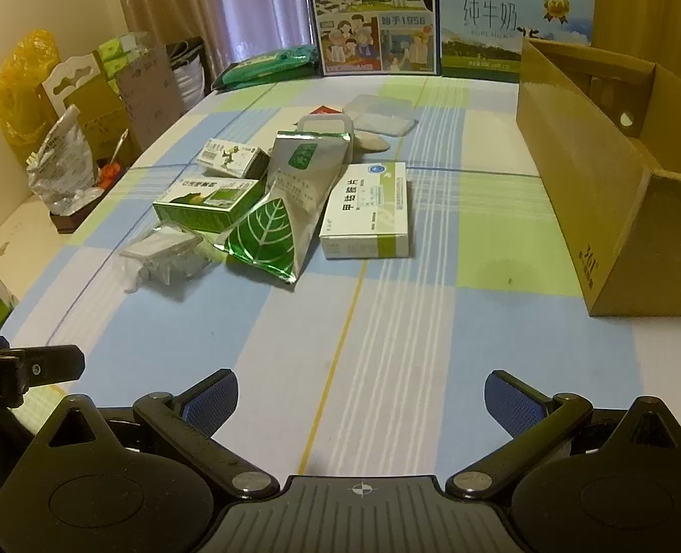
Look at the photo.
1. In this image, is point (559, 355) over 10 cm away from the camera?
yes
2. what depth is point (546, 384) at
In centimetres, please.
21.4 cm, roughly.
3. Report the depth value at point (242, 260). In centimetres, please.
30.7 cm.
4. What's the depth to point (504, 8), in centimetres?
It's 46.4 cm away.
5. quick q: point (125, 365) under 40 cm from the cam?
yes
